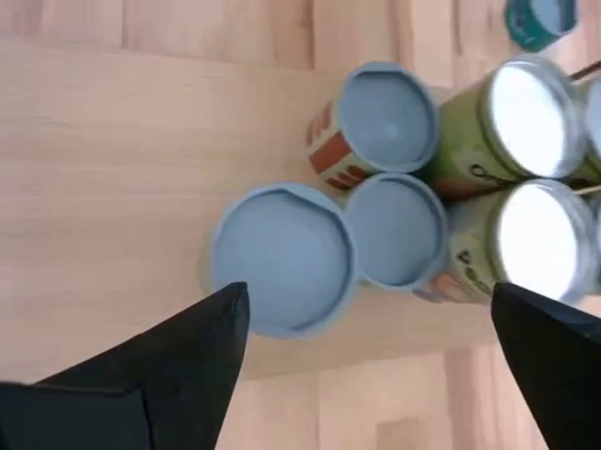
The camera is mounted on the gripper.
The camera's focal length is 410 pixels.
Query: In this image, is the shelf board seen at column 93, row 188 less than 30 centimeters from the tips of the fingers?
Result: yes
